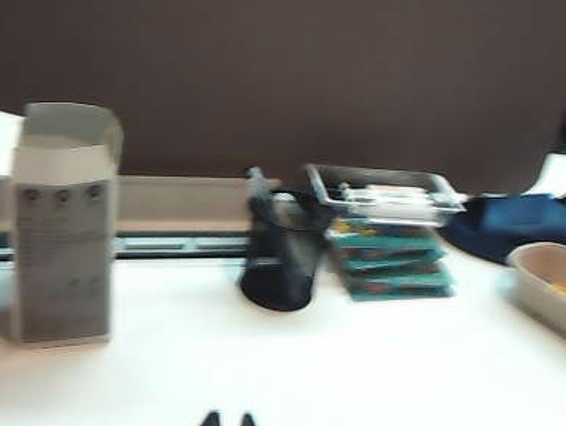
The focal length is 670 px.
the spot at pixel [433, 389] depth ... 63 centimetres
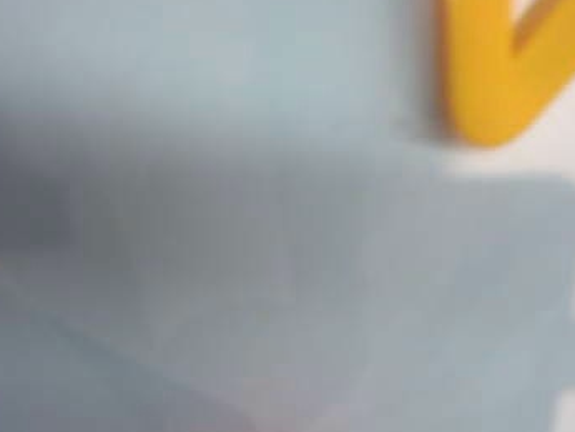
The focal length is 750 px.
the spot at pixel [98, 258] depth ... 10 centimetres
